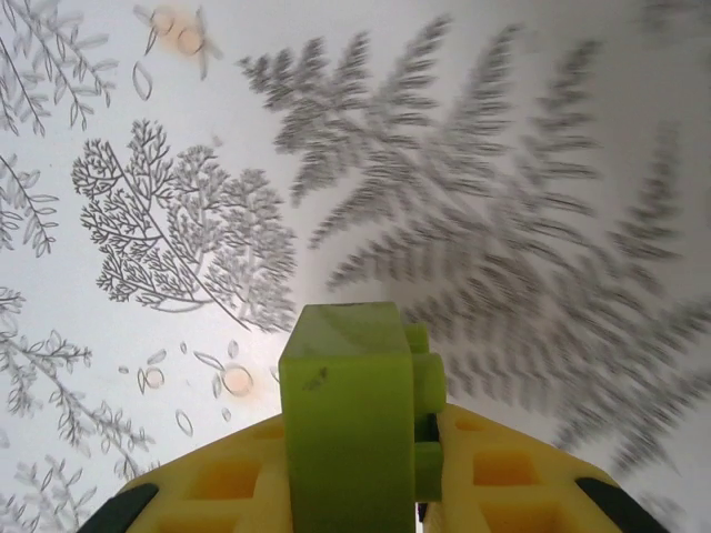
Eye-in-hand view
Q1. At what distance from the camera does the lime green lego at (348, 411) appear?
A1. ~6.3 centimetres

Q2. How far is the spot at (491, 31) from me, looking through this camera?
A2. ~10.9 centimetres

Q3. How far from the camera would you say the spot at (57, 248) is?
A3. ~12.7 centimetres

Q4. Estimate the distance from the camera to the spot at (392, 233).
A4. ~11.8 centimetres

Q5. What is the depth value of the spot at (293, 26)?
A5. ~11.2 centimetres

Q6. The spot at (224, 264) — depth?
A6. ~12.3 centimetres

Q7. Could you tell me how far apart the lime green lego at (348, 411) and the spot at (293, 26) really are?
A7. ~9.9 centimetres

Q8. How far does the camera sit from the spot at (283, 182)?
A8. ~11.9 centimetres

